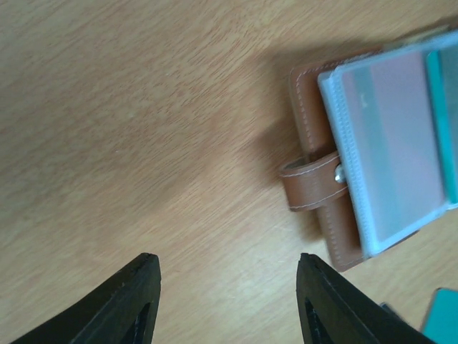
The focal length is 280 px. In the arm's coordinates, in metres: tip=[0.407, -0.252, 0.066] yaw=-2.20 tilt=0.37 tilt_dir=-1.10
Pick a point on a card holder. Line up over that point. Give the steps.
Card holder: pixel (311, 100)
Going straight down, the gripper lands at: (211, 221)
Error right in the image ≈ 0.043 m
Error up in the image ≈ 0.062 m
Image right, in the arm's axes = (cos(yaw), sin(yaw)) = (cos(-2.20), sin(-2.20)) = (-0.589, -0.808)
Image up, in the arm's axes = (-sin(yaw), cos(yaw)) = (0.808, -0.589)
Move = error right × image right + error up × image up = 0.043 × (-0.589, -0.808) + 0.062 × (0.808, -0.589) = (0.025, -0.071) m
Goal = tip + move = (0.407, -0.252) + (0.025, -0.071) = (0.432, -0.323) m
Length of the move = √(0.025² + (-0.071)²) = 0.075 m
Lined up to begin with (within 0.02 m)? 0.075 ≥ 0.02, so no
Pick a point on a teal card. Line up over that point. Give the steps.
Teal card: pixel (441, 315)
Going straight down, the gripper lands at: (211, 221)
Error right in the image ≈ 0.151 m
Error up in the image ≈ -0.070 m
Image right, in the arm's axes = (cos(yaw), sin(yaw)) = (cos(-2.20), sin(-2.20)) = (-0.589, -0.808)
Image up, in the arm's axes = (-sin(yaw), cos(yaw)) = (0.808, -0.589)
Move = error right × image right + error up × image up = 0.151 × (-0.589, -0.808) + (-0.070) × (0.808, -0.589) = (-0.145, -0.081) m
Goal = tip + move = (0.407, -0.252) + (-0.145, -0.081) = (0.262, -0.333) m
Length of the move = √((-0.145)² + (-0.081)²) = 0.166 m
Lined up to begin with (within 0.02 m)? 0.166 ≥ 0.02, so no
